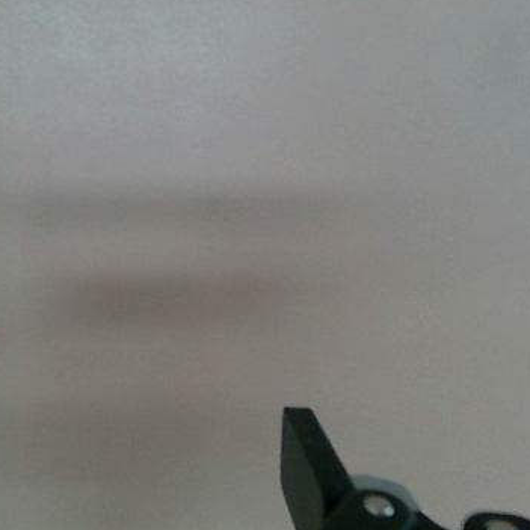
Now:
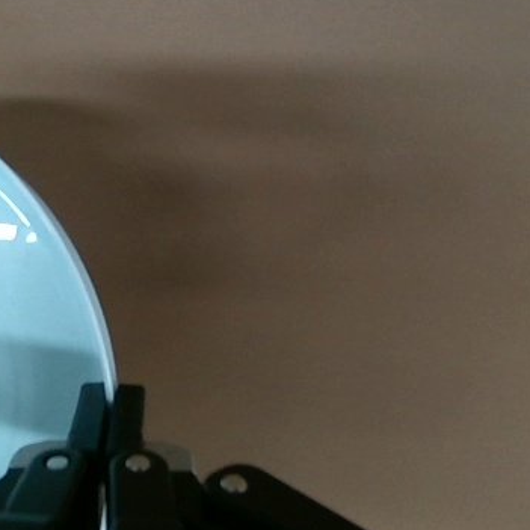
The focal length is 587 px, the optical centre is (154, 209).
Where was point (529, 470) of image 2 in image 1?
[359, 402]
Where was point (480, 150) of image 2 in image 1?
[298, 206]
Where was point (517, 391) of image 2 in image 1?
[343, 349]
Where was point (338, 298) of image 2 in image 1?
[232, 296]
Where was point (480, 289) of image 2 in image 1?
[311, 286]
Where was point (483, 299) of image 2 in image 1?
[314, 292]
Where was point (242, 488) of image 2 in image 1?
on the gripper
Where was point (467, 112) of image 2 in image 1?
[288, 187]
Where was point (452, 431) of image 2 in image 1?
[310, 378]
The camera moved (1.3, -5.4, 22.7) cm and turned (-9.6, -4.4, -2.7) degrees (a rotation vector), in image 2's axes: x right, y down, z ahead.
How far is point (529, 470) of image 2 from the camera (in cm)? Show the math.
In image 1: (359, 402)
Lens distortion: small
With the camera's turn undone = (359, 402) rotated by (9.6, 4.4, 2.7) degrees = (394, 312)
Shift in y = 312 − 470 = -158 px
Pixels from centre = 312 − 209 = 103 px
Depth = (focal length × move down − pixels from centre × move ahead) / shift = (587 × (-5.4) − 103 × 22.7) / (-158) = (-3169.8 − 2338.1) / (-158) = -5507.9 / (-158) = 34.9 cm
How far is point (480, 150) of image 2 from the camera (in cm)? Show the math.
In image 1: (298, 206)
Lens distortion: small
With the camera's turn undone = (298, 206) rotated by (9.6, 4.4, 2.7) degrees = (352, 114)
Shift in x = 352 − 480 = -128 px
Pixels from centre = 352 − 154 = 198 px
Depth = (focal length × move right − pixels from centre × move ahead) / shift = (587 × 1.3 − 198 × 22.7) / (-128) = (763.1 − 4494.6) / (-128) = -3731.5 / (-128) = 29.2 cm
